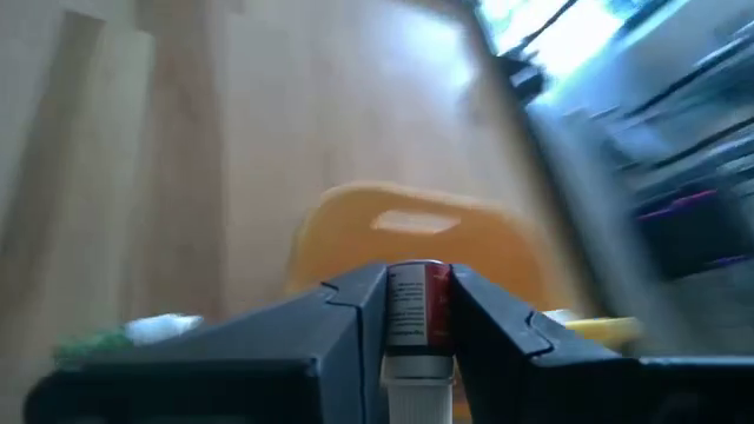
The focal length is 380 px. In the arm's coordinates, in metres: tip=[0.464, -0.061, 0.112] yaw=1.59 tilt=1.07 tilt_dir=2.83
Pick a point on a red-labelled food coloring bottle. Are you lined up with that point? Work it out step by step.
Red-labelled food coloring bottle: pixel (408, 309)
Going straight down, the gripper lands at: (287, 365)
Gap right in the picture: about -0.010 m (measured in the arm's xy plane; from this camera angle, the point appears right of the landing spot)
Gap up in the picture: about -0.015 m (measured in the arm's xy plane; from this camera angle, the point appears above the landing spot)
Picture right, in the arm's axes = (cos(yaw), sin(yaw)) = (cos(1.59), sin(1.59)) = (-0.019, 1.000)
Picture up, in the arm's axes = (-sin(yaw), cos(yaw)) = (-1.000, -0.019)
Move = gap right * picture right + gap up * picture up = -0.010 * (-0.019, 1.000) + (-0.015) * (-1.000, -0.019) = (0.015, -0.010) m
Target = tip + move = (0.464, -0.061) + (0.015, -0.010) = (0.479, -0.071) m
Distance to move = sqrt(0.015^2 + (-0.010)^2) = 0.018 m
Lined up (within 0.02 m)? 0.018 < 0.02, so yes
